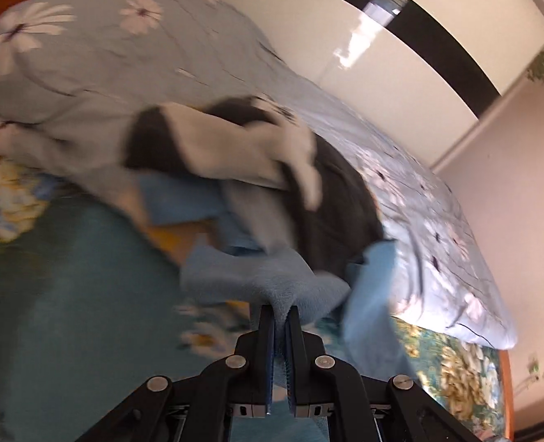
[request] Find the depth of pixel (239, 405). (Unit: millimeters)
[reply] About 57 millimeters.
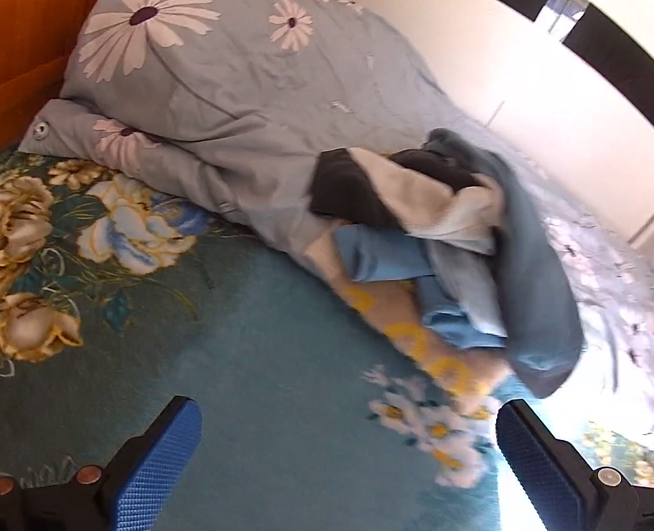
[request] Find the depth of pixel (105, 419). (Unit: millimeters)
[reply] About 259 millimeters.
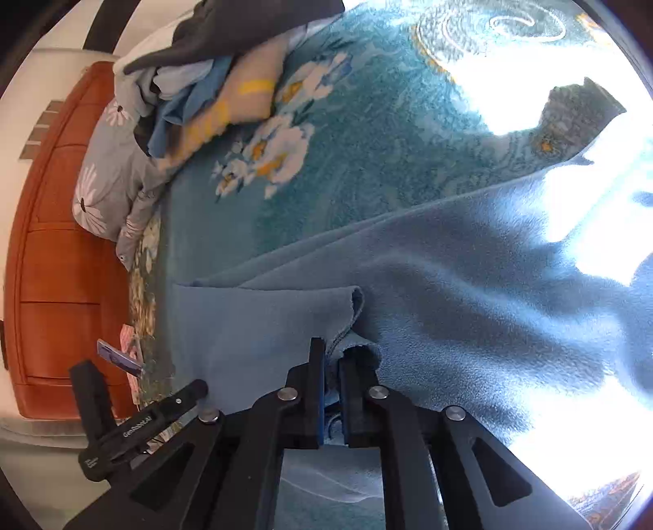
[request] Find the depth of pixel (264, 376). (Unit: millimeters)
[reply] About 171 millimeters.
